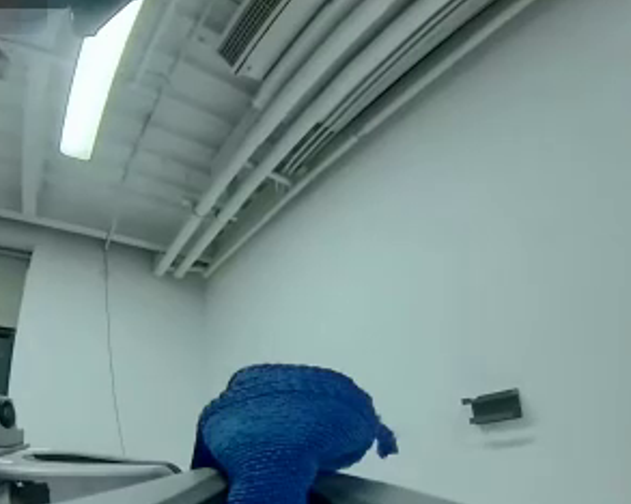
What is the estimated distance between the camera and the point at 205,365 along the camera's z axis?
2.538 m

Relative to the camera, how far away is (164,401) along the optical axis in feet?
7.028

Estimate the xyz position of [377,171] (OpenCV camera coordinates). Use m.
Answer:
(0.323, -0.419, 1.699)

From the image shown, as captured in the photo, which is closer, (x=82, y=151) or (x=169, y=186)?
(x=82, y=151)

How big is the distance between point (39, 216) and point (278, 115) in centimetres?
197.6

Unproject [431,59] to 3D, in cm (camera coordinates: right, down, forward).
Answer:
(58.4, -96.3, 153.2)

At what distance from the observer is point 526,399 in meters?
0.906

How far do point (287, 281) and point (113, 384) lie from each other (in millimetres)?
1498

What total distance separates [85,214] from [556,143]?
2.947 metres

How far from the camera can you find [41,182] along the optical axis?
192.6cm

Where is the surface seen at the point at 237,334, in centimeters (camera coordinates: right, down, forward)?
(-57.7, 61.3, 232.3)

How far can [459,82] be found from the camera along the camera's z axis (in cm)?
144.1

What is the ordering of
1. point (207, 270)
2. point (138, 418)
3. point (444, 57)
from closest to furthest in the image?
point (444, 57) < point (138, 418) < point (207, 270)

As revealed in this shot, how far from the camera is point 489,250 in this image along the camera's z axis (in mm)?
1161

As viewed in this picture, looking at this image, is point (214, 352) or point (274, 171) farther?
point (214, 352)

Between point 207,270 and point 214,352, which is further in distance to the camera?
point 207,270

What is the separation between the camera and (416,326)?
1.295m

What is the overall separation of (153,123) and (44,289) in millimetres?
1462

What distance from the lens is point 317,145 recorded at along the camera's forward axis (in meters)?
1.938

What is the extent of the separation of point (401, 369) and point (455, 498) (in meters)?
0.543

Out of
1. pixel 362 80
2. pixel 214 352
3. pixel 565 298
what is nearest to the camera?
pixel 565 298

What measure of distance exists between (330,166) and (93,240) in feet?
6.646

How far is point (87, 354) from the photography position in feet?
6.344
